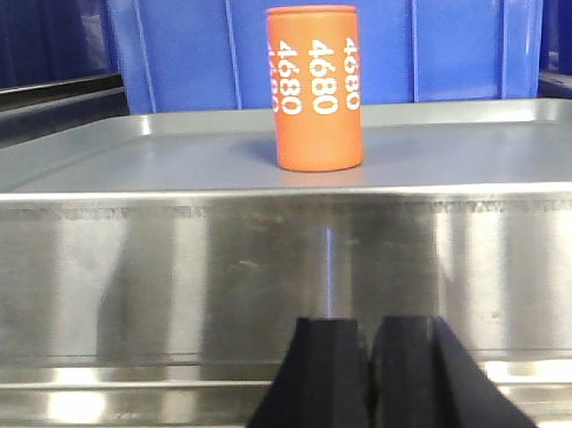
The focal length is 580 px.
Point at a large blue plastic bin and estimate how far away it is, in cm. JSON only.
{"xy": [48, 28], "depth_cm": 80.1}
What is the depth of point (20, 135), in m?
0.41
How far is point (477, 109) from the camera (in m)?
0.44
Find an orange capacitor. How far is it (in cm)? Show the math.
Location: (314, 55)
Endpoints: (312, 6), (319, 171)
Apparent size = sqrt((319 - 312)^2 + (171 - 6)^2) = 165 px
Actual size: about 8.0 cm
Depth = focal length * actual size / apparent size = 580 * 8.0 / 165 = 28.1 cm
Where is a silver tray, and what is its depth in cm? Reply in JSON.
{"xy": [569, 232], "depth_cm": 19.4}
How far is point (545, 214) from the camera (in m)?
0.19
